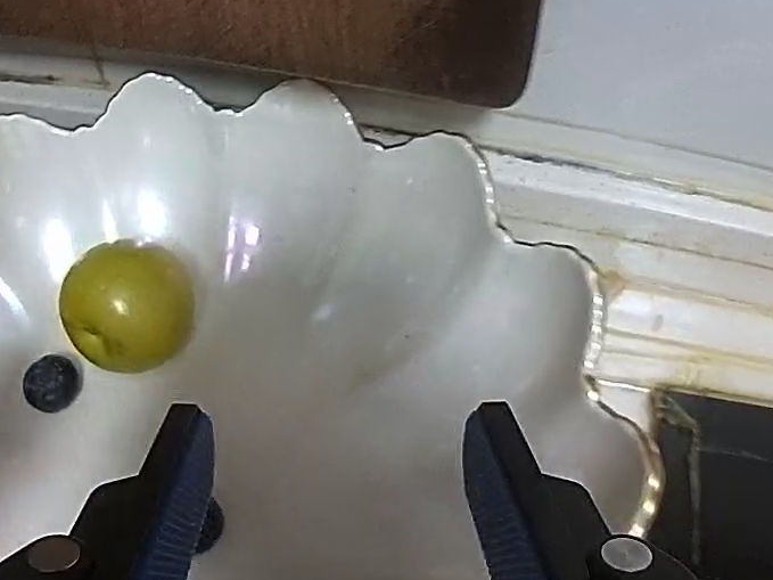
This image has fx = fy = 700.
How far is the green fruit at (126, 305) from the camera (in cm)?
24.2
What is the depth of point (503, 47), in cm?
18.7
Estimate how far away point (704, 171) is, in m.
0.238
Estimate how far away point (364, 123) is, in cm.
26.6
